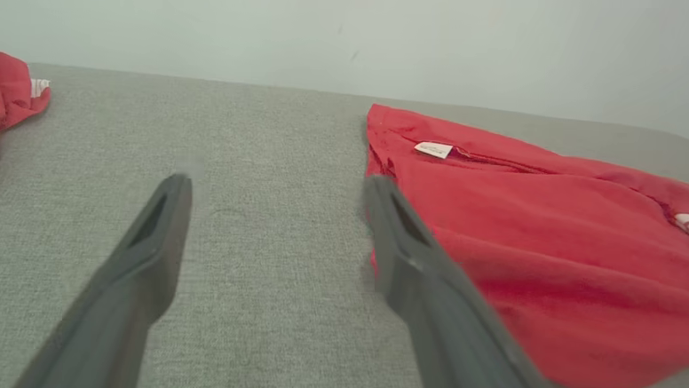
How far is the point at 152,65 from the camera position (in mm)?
596

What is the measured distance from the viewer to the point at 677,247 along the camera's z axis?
0.324 metres

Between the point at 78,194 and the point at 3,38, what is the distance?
0.469m

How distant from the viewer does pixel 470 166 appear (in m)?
0.372

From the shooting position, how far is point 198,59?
613mm

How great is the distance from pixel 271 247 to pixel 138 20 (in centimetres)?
48.0

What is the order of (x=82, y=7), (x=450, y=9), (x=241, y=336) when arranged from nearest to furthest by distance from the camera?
(x=241, y=336), (x=82, y=7), (x=450, y=9)

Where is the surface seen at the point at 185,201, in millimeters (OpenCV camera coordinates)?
(-37, 2, 96)

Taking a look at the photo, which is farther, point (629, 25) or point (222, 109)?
point (629, 25)

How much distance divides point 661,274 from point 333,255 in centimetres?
19.6

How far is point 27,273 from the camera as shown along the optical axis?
0.196m

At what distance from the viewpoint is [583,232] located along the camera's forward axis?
0.973ft

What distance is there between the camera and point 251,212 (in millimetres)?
272

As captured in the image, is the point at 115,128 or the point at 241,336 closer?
the point at 241,336

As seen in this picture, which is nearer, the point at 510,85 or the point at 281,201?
the point at 281,201

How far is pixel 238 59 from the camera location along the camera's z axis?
0.629 metres

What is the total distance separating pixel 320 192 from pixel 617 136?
0.451 m

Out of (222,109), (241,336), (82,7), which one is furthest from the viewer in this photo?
(82,7)

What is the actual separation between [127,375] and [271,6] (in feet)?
2.024

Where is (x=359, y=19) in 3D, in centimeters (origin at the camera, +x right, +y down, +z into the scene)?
(2.2, -26.0, 64.6)

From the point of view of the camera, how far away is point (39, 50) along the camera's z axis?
0.540m

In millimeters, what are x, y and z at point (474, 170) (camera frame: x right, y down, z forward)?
(95, -18, 344)

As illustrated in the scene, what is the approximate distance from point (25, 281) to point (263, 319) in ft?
0.404
